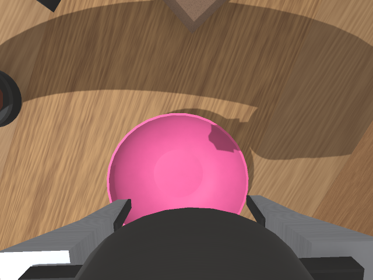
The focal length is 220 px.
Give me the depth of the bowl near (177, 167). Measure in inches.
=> 13.7
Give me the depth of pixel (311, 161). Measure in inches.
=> 14.1
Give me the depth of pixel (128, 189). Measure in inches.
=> 13.0
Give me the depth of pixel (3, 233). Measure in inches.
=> 14.0
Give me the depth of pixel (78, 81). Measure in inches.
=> 13.0
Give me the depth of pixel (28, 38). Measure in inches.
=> 12.6
